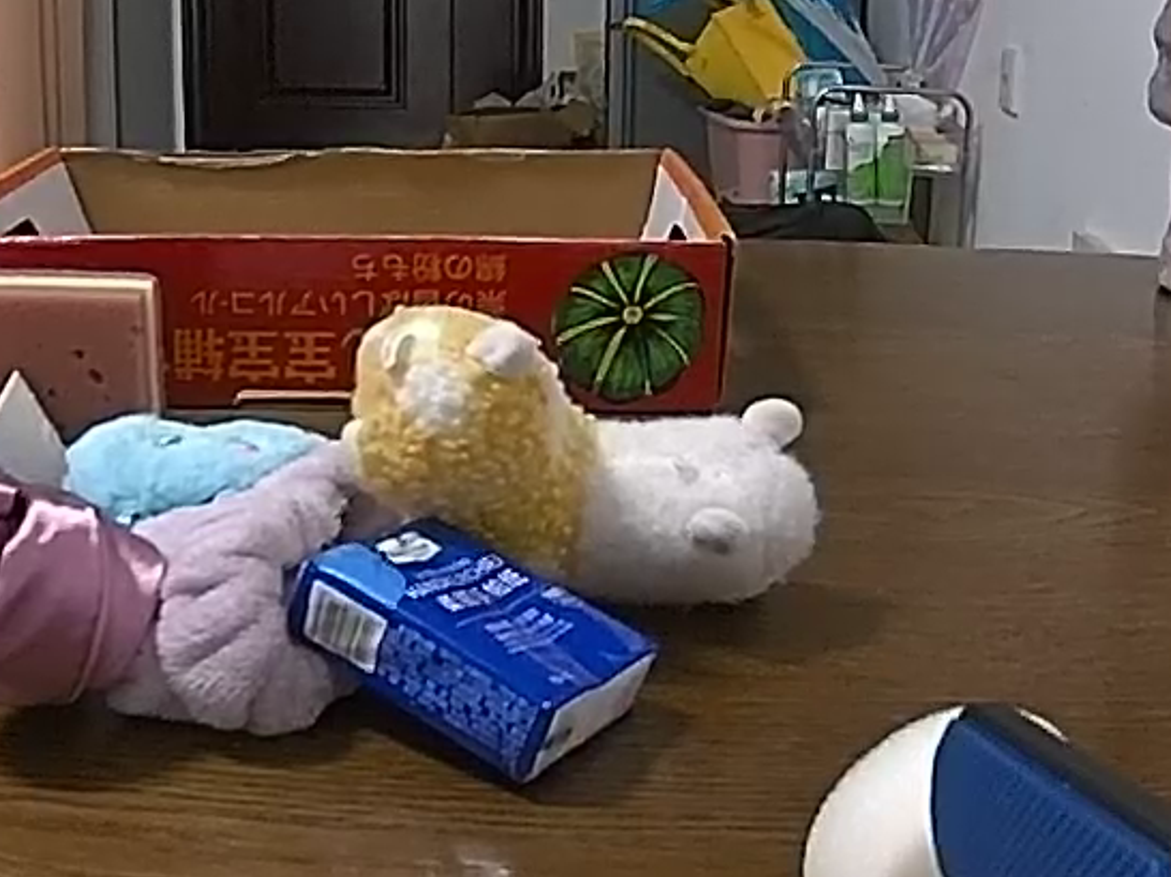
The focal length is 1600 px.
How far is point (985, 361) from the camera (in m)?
0.686
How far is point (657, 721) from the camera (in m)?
0.388
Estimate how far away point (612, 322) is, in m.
0.605
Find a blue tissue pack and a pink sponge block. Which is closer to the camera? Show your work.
Blue tissue pack: pixel (442, 625), depth ≈ 36.3 cm
Pink sponge block: pixel (86, 333), depth ≈ 52.9 cm
Comparison: 36.3 < 52.9
Closer: blue tissue pack
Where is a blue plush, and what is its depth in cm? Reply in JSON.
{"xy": [157, 459], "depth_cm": 46.1}
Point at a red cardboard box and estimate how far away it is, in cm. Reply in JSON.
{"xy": [277, 256], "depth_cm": 60.1}
